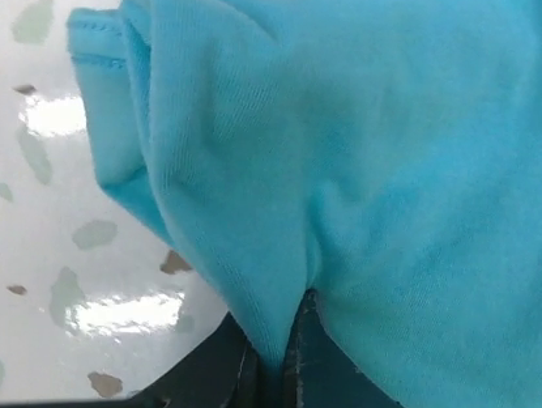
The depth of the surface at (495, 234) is 0.140 m.
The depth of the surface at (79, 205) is 0.156 m.
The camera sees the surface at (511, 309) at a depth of 0.141 m.
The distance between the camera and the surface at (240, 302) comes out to 0.116 m.
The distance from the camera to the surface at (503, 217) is 0.140 m.
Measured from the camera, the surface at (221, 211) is 0.123 m away.
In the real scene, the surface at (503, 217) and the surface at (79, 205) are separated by 0.124 m, point to point.
